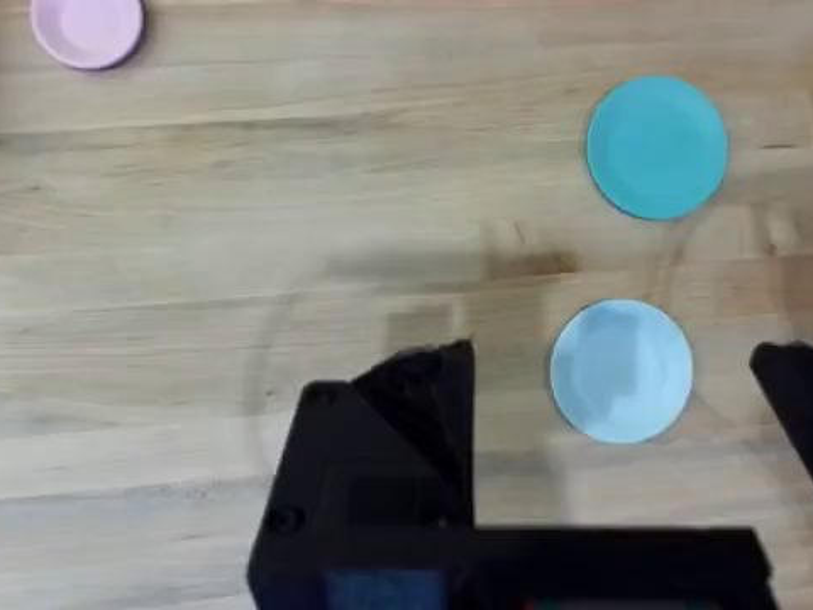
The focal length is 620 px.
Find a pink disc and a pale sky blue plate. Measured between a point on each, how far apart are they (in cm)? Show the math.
Pink disc: at (88, 27), depth ≈ 47.0 cm
Pale sky blue plate: at (619, 371), depth ≈ 49.3 cm
Offset in the image plane ≈ 48.7 cm
Depth offset = 49.3 - 47.0 = 2.3 cm
Total distance = √(offset in the image plane² + depth offset²) = √(48.7² + 2.3²) = 48.8 cm
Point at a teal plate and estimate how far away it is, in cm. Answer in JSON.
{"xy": [658, 144], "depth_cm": 49.7}
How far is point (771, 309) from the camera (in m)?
0.507
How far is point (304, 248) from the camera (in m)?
0.482
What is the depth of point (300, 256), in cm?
48.2
